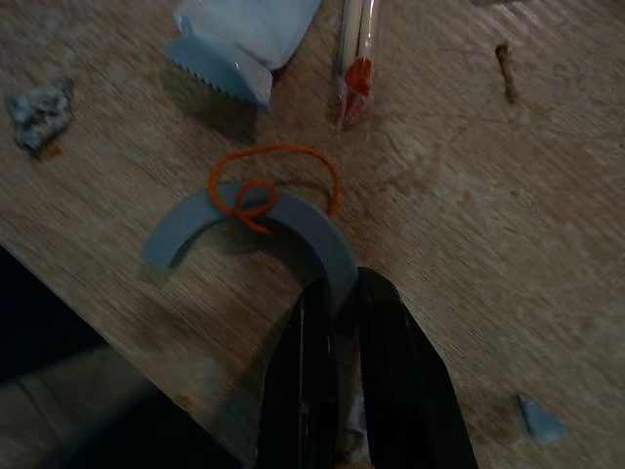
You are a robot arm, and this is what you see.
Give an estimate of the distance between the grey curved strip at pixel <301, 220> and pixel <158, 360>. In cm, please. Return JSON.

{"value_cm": 6.1}

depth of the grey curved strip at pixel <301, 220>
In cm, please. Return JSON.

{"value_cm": 11.1}

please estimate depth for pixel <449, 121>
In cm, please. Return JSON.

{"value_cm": 11.4}

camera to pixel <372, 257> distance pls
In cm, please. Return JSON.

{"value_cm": 11.4}

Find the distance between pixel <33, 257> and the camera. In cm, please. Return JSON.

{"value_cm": 12.0}

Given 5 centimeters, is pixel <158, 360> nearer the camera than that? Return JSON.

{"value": false}

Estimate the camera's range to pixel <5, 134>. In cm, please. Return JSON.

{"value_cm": 12.0}

